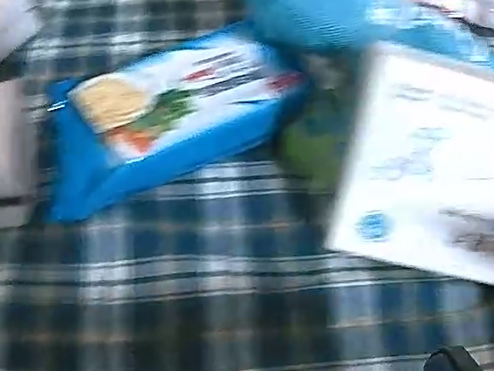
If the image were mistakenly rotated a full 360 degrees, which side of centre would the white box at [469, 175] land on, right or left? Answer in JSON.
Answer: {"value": "right"}
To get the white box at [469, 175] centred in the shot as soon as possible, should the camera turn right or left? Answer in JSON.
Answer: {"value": "right"}
